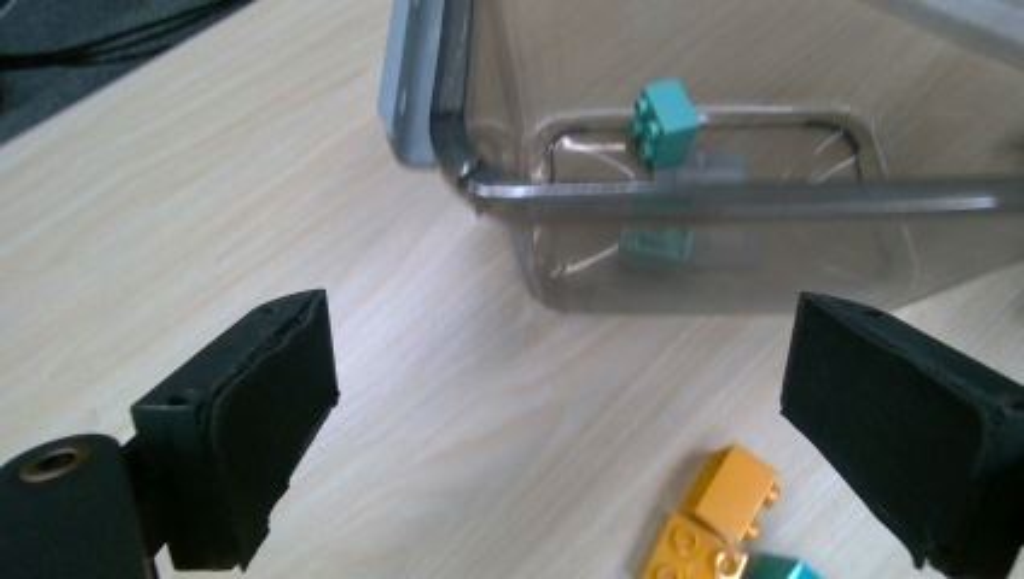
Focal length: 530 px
Input: If this photo were rotated 180 degrees, which would then sit nearer the top edge, the yellow studded block at column 735, row 488 or the teal studded block at column 667, row 121?
Output: The yellow studded block.
Input: After rotating the image 180 degrees, would the teal studded block at column 667, row 121 be shown higher than the yellow studded block at column 735, row 488?
Output: No.
